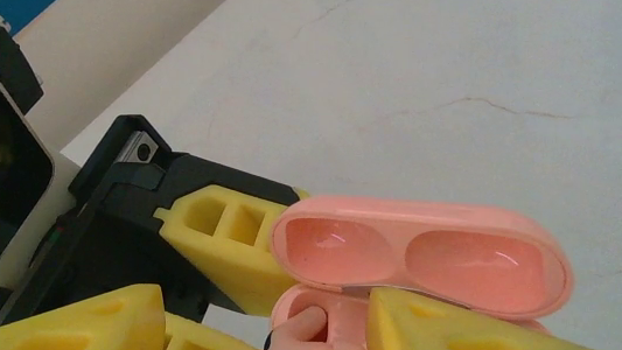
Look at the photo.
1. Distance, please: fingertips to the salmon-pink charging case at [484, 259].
Approximately 4.4 centimetres.
